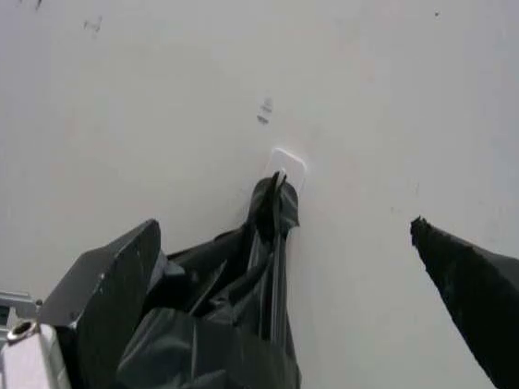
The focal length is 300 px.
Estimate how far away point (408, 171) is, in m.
0.388
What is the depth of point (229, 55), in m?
0.424
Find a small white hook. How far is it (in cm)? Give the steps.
Pixel: (289, 168)
Opposite edges: (268, 161), (304, 179)
Span in pixels = √((304 − 268)² + (179 − 161)²) = 40 px
Physical span ≈ 5.1 cm
Depth = focal length × physical span / span in pixels = 300 × 5.1 / 40 = 38.2 cm
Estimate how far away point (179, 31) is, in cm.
43.3
